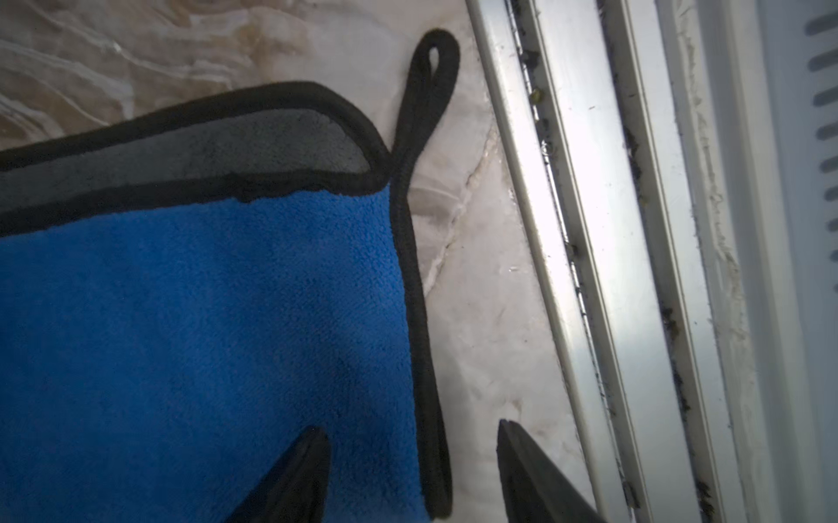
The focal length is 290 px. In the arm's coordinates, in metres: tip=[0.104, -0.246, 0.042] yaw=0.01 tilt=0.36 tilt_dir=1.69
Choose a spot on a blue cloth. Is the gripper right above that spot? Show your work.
Blue cloth: pixel (199, 329)
Where the gripper would land: (418, 388)
Gap right in the image ≈ -0.089 m
Gap up in the image ≈ 0.025 m
Image right, in the arm's axes = (cos(yaw), sin(yaw)) = (cos(0.01), sin(0.01)) = (1.000, 0.010)
Image up, in the arm's axes = (-sin(yaw), cos(yaw)) = (-0.010, 1.000)
Move = gap right * image right + gap up * image up = -0.089 * (1.000, 0.010) + 0.025 * (-0.010, 1.000) = (-0.089, 0.024) m
Target = tip + move = (0.104, -0.246) + (-0.089, 0.024) = (0.015, -0.222) m
Distance to move = sqrt((-0.089)^2 + 0.024^2) = 0.092 m
Lined up (within 0.02 m)? 0.092 >= 0.02, so no
